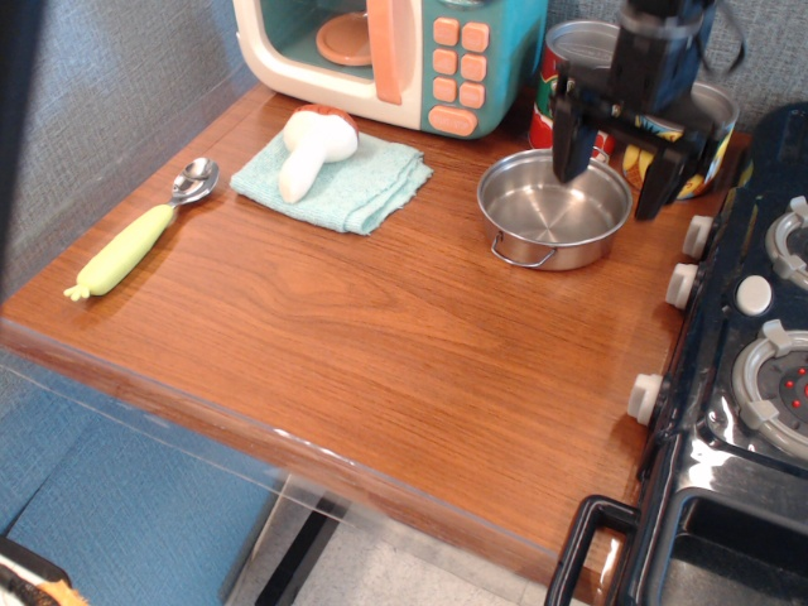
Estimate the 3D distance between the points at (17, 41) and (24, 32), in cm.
0.2
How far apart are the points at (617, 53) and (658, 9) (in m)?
0.032
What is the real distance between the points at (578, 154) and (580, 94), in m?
0.039
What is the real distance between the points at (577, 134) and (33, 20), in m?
0.354
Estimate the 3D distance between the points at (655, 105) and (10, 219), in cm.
33.6
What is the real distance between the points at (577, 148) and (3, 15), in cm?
36.8
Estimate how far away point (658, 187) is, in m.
0.411
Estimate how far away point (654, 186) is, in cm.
41.2
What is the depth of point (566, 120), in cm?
43.1
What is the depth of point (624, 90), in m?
0.398
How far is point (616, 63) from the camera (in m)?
0.392
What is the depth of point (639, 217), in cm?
43.3
